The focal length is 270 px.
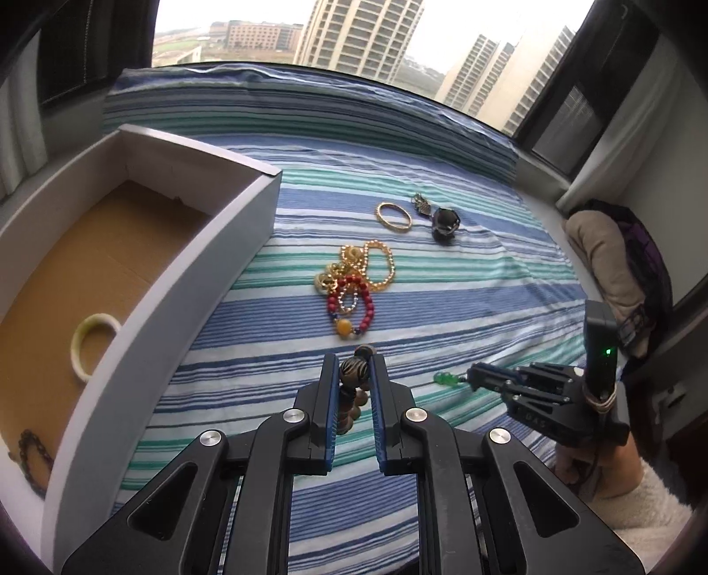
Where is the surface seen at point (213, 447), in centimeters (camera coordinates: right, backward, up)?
(-3.9, -6.1, -4.3)

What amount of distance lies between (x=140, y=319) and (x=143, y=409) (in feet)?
0.309

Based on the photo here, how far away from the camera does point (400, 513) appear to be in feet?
0.675

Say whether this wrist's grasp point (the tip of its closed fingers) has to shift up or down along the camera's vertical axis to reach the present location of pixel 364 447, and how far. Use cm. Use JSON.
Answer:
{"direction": "down", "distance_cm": 11.7}

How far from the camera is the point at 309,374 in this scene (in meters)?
0.266

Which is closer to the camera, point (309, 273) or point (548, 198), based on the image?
point (309, 273)

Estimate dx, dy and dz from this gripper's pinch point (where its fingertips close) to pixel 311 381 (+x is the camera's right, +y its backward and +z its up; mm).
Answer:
(-40, -132, -53)

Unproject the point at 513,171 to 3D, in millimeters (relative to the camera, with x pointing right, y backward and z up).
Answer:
(571, -779, 432)

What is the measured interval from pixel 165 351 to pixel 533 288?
0.612 m

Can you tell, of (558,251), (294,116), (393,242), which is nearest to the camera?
(393,242)

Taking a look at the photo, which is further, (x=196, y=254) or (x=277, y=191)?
(x=277, y=191)

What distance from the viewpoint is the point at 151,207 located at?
308 mm

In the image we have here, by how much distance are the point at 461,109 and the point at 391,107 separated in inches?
15.61

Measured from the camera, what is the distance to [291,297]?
30.9 cm

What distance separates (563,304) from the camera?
505mm

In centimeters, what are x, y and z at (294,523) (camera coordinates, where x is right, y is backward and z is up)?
(-5.1, -17.6, -20.5)

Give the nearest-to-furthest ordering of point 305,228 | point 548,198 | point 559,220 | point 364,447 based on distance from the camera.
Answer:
1. point 364,447
2. point 305,228
3. point 559,220
4. point 548,198

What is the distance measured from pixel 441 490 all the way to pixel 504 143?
1002 mm

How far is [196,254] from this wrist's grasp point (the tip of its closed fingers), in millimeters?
147

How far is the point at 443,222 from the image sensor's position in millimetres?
475

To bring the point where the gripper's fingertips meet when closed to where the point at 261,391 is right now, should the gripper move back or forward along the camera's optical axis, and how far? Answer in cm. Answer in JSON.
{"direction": "forward", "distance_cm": 11.1}

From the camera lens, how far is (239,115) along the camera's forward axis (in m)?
0.455

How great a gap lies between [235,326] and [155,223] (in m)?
0.201

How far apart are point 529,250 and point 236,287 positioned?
0.649m

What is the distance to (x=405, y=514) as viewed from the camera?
0.675 feet

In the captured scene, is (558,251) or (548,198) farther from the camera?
(548,198)

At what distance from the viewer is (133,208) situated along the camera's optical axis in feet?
0.973
